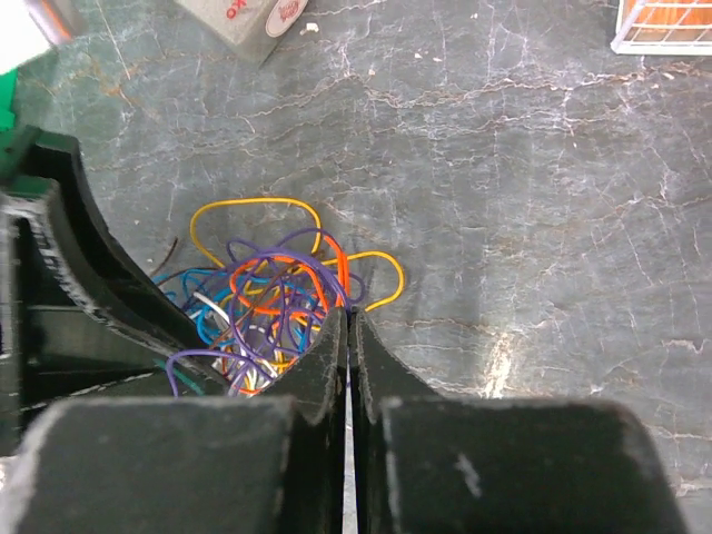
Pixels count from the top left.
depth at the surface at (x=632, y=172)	20.3 centimeters.
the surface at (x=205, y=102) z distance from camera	25.8 centimeters.
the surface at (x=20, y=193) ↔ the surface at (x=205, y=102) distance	16.2 centimeters.
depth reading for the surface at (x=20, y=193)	11.7 centimeters.
